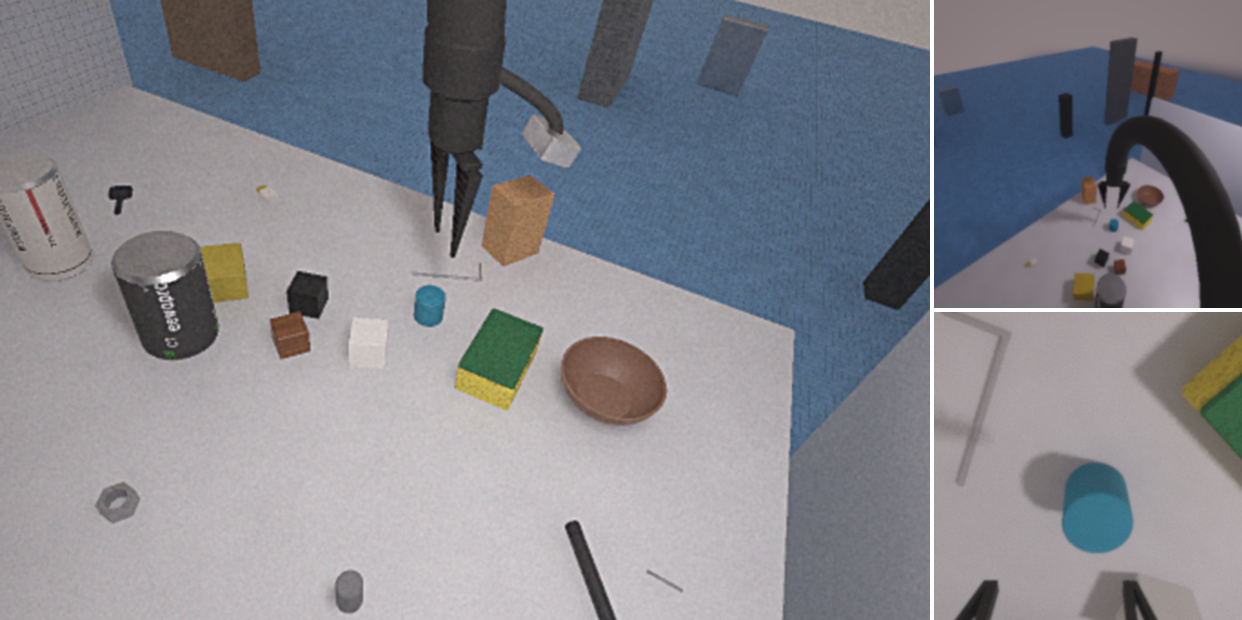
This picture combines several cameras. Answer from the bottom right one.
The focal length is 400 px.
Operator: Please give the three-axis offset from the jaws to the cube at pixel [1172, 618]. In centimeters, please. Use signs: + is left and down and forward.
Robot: [-5.5, 7.8, 6.2]
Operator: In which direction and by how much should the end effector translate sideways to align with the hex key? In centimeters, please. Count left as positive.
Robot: 4.0
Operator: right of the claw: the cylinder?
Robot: yes
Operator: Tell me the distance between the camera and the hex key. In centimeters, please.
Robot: 19.4
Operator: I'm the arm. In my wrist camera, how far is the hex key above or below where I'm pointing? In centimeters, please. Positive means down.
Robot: -4.2
